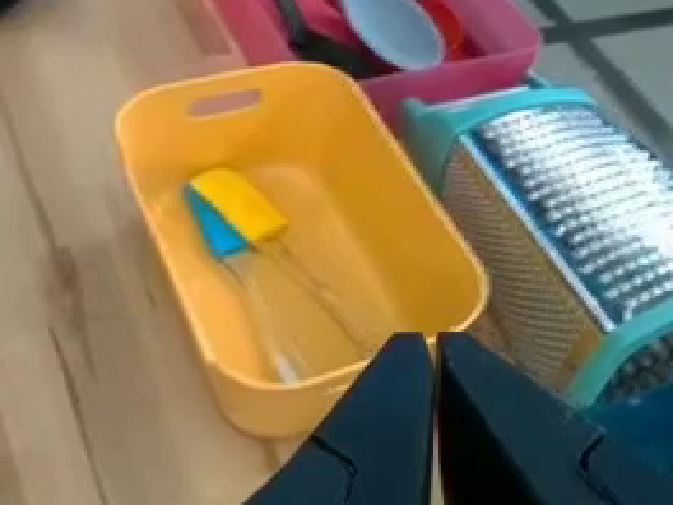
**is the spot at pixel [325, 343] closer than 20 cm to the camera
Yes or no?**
No.

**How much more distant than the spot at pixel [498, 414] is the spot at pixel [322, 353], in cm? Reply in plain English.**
The spot at pixel [322, 353] is farther by 38.5 cm.

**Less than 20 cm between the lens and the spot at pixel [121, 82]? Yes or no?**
No.

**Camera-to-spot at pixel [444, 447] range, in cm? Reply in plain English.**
Maybe 9.6 cm.

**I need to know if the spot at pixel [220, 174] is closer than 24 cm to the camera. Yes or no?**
No.

